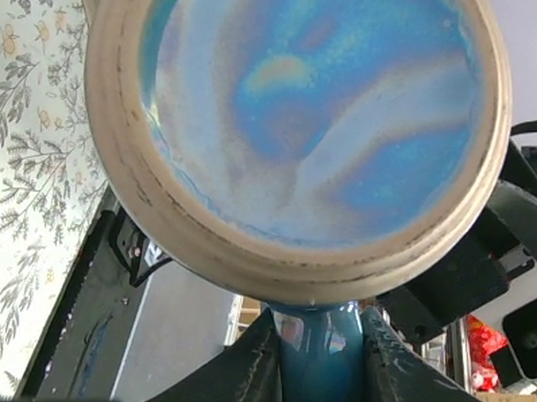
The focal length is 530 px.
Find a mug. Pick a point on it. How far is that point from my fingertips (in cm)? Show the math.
Where the fingertips would meet: pixel (320, 313), depth: about 14.9 cm
Mug: pixel (300, 81), depth: about 9.8 cm
Forward = object depth - fingertip depth = 9.8 - 14.9 = -5.1 cm
Right of the fingertips: about -0.3 cm
Down from the fingertips: about -5.0 cm
Total distance = sqrt(forward^2 + right^2 + down^2) = sqrt((-5.1)^2 + (-0.3)^2 + (-5.0)^2) = 7.1 cm
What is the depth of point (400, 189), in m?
0.097
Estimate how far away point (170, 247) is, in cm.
9.4
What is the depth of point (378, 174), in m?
0.097
